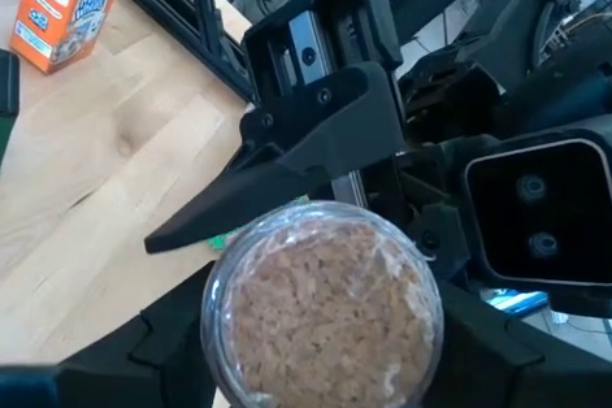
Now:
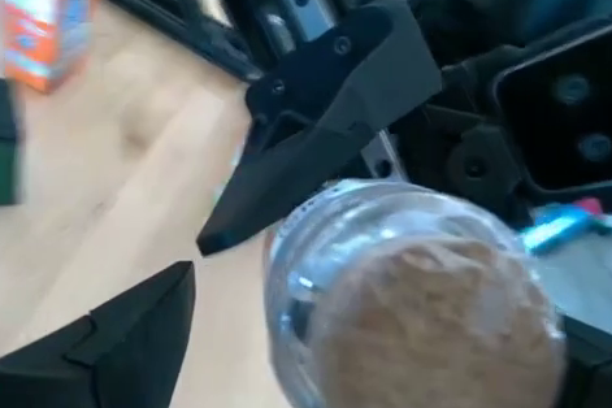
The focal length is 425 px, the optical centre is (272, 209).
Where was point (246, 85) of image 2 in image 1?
[246, 107]
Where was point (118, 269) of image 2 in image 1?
[86, 264]
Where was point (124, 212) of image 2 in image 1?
[102, 207]
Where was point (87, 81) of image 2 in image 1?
[91, 69]
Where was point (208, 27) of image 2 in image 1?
[220, 42]
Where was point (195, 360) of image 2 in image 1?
hidden
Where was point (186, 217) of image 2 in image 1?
hidden
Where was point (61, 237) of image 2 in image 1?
[33, 221]
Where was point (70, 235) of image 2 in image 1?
[43, 221]
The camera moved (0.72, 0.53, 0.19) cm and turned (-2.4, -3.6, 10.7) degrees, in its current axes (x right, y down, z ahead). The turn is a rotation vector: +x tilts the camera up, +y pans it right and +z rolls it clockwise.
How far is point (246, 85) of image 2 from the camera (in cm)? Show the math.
Match in image 1: (246, 107)
Lens distortion: small
Corrected for the turn = (246, 107) rotated by (2.4, 3.6, -10.7) degrees = (252, 93)
Disparity in y = 93 − 85 = 8 px, too small to triangulate
Estimated depth ≈ 52.2 cm
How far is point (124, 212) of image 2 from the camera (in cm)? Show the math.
Match in image 1: (102, 207)
Lens distortion: small
Corrected for the turn = (102, 207) rotated by (2.4, 3.6, -10.7) degrees = (133, 218)
Disparity in x = 133 − 124 = 9 px, too small to triangulate
Estimated depth ≈ 35.6 cm
